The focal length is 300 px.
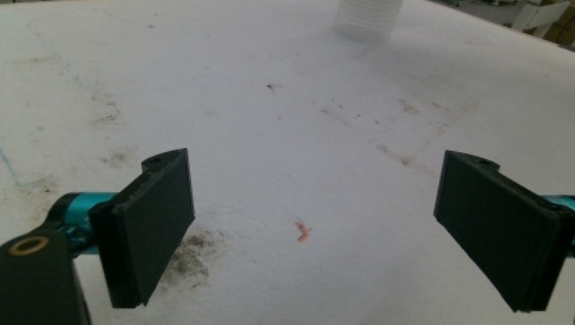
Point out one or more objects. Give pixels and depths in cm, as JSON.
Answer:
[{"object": "small red fleck", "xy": [302, 231], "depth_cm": 14.6}]

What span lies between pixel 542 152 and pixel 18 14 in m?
0.469

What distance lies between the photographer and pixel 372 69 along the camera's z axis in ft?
0.988

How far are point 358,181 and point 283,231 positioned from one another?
0.060 metres

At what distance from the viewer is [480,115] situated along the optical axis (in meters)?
0.265

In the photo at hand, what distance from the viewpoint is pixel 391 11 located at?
0.332 m

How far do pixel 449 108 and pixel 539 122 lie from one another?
0.283ft

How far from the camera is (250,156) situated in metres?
0.180

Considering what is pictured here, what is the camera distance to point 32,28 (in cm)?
26.1

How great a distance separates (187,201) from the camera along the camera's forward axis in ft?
0.292

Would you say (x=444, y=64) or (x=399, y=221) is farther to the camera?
(x=444, y=64)

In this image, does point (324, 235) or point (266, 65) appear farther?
point (266, 65)

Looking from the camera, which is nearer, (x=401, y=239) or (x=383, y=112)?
(x=401, y=239)

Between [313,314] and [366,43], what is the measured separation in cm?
31.6

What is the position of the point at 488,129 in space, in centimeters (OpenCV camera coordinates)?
(16.7, -2.8, 24.9)

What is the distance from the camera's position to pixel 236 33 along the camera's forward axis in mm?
321

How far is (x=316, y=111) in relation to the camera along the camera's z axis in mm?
230

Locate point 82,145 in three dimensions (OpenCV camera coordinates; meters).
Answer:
(-0.115, -0.009, 0.167)
